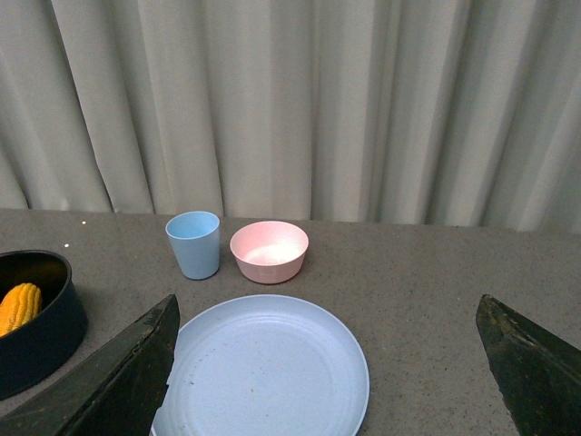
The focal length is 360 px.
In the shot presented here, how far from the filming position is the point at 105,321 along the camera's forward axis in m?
0.480

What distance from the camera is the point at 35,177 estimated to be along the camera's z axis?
2.344 feet

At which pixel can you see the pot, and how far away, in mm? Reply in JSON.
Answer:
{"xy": [36, 327], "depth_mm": 373}

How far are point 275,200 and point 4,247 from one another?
0.486 metres

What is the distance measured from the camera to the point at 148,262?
1.937 ft

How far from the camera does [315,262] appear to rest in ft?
1.922

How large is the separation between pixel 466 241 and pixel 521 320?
61.4cm

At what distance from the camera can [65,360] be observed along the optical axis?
420 mm

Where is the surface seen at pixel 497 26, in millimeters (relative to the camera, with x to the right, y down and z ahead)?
(305, -288, 527)

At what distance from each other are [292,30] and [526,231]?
547mm

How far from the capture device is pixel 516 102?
581 millimetres

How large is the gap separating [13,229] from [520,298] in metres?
0.882

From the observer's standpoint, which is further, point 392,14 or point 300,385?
point 392,14

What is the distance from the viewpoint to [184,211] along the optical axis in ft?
2.329

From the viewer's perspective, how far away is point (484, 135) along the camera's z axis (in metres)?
0.603

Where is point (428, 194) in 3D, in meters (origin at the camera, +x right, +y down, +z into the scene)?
(0.259, -0.052, 0.682)

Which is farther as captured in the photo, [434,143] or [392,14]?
[434,143]

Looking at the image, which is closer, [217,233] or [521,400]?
[521,400]

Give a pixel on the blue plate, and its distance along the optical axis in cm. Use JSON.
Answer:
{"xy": [263, 363], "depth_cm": 40.9}
